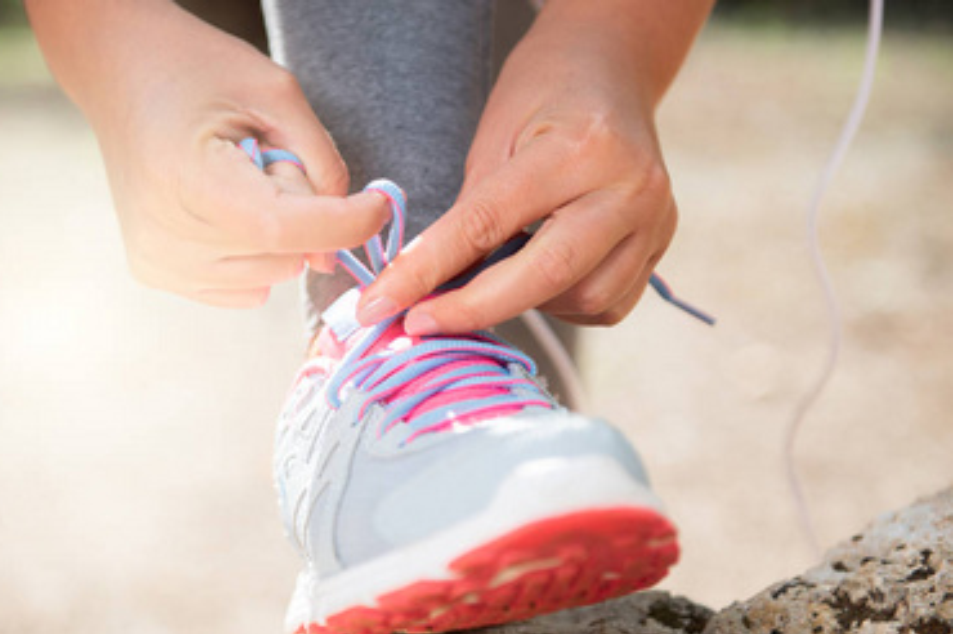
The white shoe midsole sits 460 mm from the camera.
